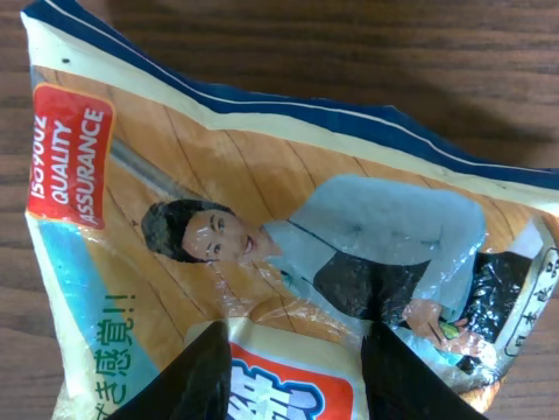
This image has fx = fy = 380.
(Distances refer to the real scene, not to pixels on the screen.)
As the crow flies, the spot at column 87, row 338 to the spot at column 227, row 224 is 1.7 inches.
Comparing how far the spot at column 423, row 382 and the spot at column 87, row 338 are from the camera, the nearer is the spot at column 423, row 382.
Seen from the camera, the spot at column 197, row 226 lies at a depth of 3.4 inches.
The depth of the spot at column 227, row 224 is 3.3 inches.
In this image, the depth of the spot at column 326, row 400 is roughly 3.5 inches.
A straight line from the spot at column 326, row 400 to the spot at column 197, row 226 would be 2.0 inches long.
